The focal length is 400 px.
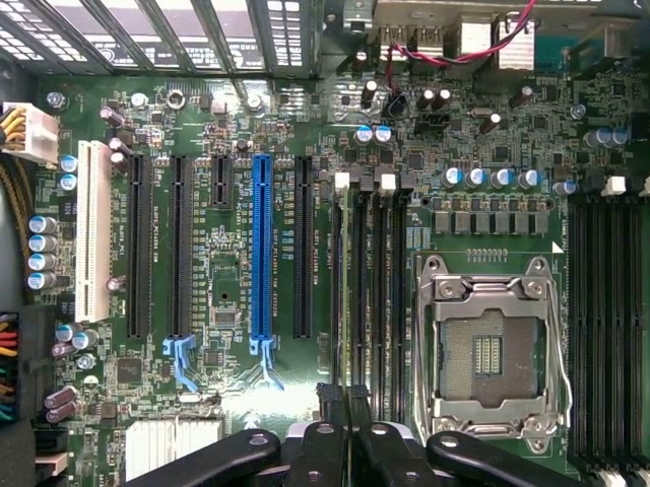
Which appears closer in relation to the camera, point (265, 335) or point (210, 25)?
point (210, 25)

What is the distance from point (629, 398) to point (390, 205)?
6.43 inches

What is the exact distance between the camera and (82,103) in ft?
0.664

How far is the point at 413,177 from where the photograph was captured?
0.209 metres

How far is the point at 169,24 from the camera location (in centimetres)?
16.1

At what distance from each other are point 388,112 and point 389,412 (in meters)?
0.154

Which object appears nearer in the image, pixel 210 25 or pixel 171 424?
pixel 210 25

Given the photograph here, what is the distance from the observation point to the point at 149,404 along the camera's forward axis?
201mm

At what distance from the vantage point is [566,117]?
0.213 m

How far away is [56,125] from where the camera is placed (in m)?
0.198

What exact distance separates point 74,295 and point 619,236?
283 mm

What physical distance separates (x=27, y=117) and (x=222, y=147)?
8.6 centimetres

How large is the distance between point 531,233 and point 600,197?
1.49 inches

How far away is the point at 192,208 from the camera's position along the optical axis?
20.3 centimetres

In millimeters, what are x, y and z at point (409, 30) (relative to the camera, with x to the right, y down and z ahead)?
(42, -106, 193)

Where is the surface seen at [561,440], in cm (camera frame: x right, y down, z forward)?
(12.5, 10.2, 20.9)

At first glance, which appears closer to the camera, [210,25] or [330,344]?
[210,25]

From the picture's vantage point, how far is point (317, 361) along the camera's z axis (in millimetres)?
205

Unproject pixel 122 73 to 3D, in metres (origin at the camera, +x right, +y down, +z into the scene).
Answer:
(-0.103, -0.089, 0.202)

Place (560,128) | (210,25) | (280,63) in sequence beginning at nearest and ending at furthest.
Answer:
(210,25)
(280,63)
(560,128)

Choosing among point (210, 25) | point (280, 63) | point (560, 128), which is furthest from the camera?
point (560, 128)

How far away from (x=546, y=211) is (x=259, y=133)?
0.515 feet

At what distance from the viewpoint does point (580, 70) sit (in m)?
0.210
